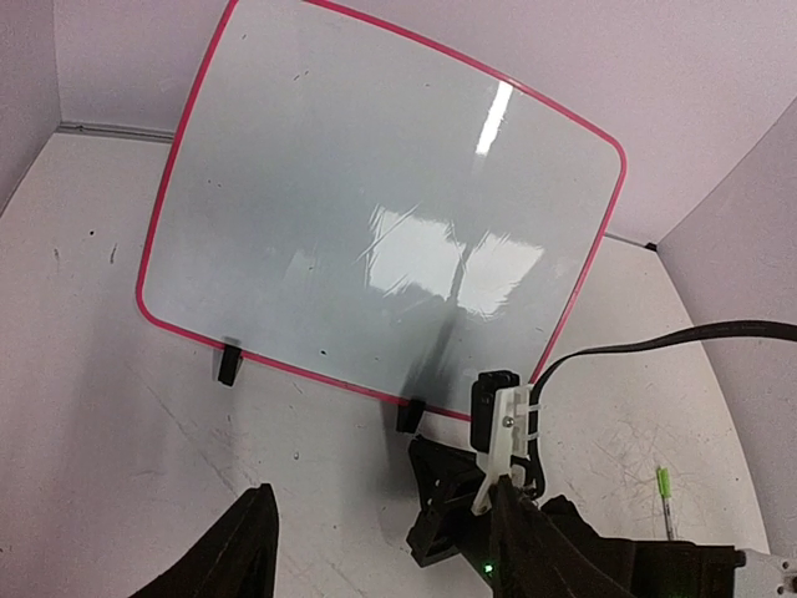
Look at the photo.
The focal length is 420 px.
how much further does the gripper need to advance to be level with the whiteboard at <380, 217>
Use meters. 0.236 m in the pointing direction.
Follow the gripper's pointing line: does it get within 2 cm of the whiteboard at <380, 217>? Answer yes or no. Yes
